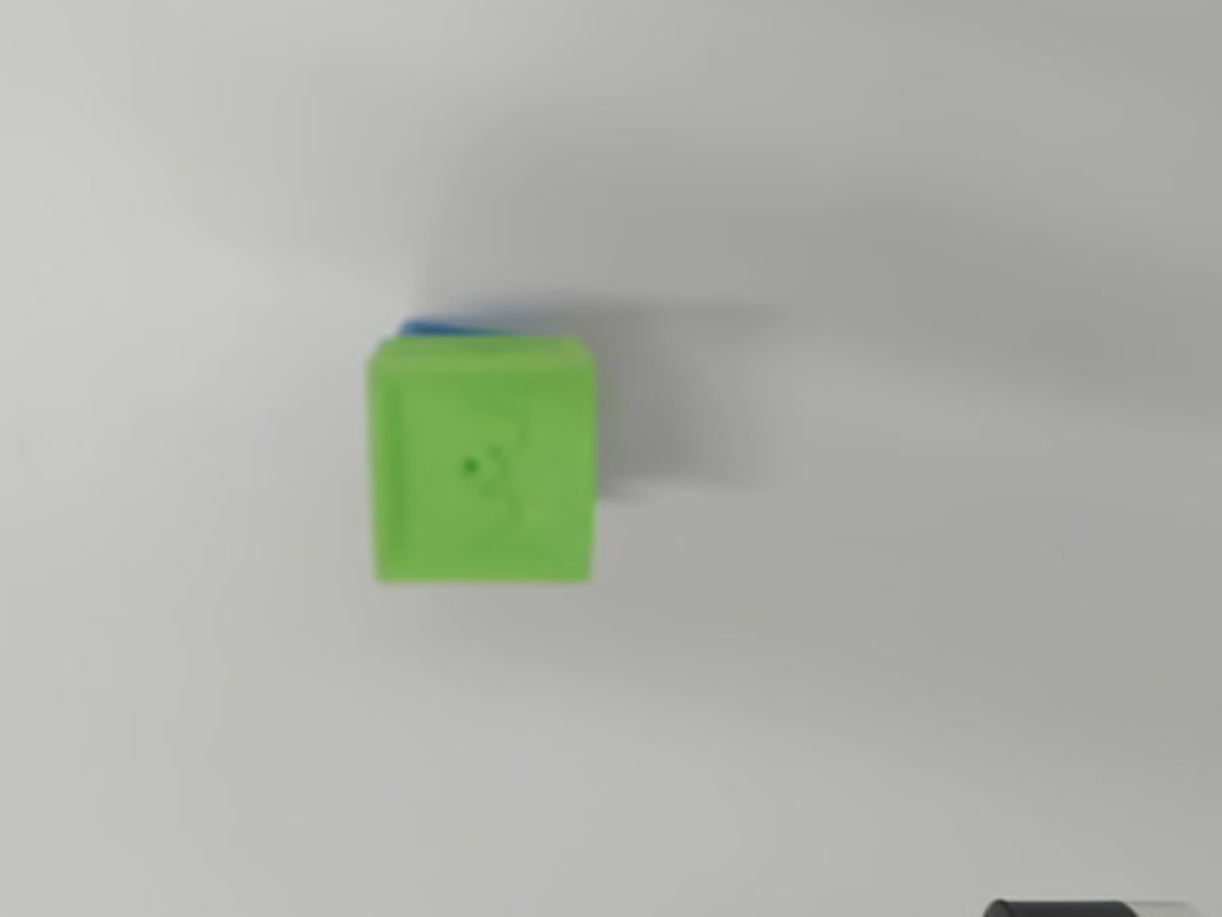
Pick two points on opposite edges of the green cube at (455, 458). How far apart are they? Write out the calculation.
Physical span: about 5.4 cm
Edge pixels: (372, 458), (594, 458)
Span in pixels = 594 - 372 = 222 px
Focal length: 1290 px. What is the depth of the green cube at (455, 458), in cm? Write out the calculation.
Depth = focal length * physical span / span in pixels = 1290 * 5.4 / 222 = 31.4 cm
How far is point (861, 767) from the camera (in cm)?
44.6
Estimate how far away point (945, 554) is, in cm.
42.4
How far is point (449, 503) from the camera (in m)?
0.316
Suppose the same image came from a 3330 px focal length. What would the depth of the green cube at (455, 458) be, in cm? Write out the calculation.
Depth = focal length * physical span / span in pixels = 3330 * 5.4 / 222 = 81.0 cm
